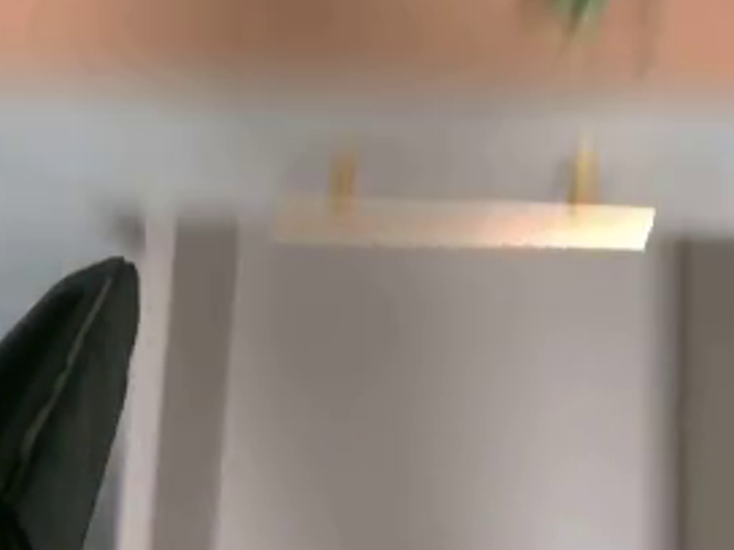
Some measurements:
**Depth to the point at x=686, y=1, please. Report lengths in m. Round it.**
0.24 meters

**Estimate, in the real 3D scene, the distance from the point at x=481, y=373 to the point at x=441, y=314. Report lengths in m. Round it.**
0.05 meters

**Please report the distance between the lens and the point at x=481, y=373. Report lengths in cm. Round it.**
64 centimeters

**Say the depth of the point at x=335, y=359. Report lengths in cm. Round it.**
65 centimeters

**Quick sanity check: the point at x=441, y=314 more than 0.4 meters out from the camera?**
yes

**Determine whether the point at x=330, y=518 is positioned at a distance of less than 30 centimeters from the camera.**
no

